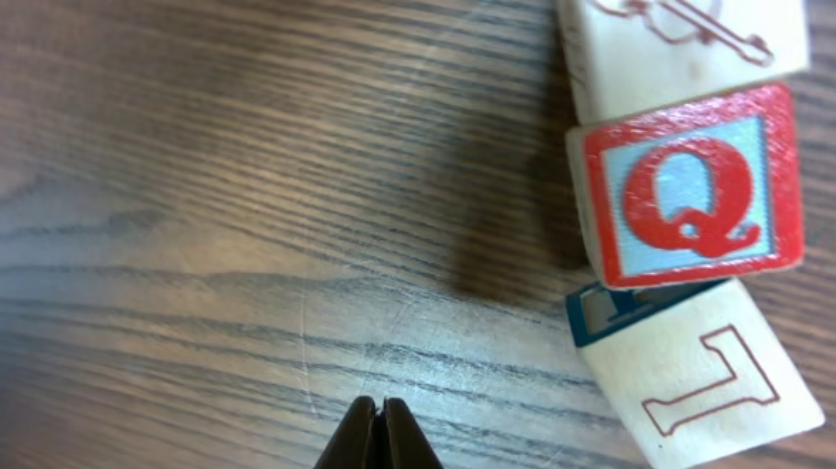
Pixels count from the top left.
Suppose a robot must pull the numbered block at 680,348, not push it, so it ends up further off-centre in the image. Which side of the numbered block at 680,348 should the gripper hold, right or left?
Right
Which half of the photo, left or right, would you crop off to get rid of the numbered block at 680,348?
Right
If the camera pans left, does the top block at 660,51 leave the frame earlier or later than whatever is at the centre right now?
Earlier
